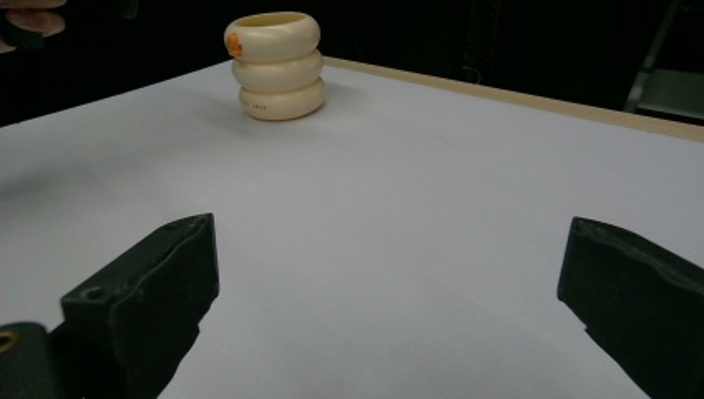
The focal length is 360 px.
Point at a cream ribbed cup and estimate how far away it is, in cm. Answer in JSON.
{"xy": [276, 68], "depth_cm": 37.3}
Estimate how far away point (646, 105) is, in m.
1.391
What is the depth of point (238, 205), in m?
0.288
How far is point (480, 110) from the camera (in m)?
0.399
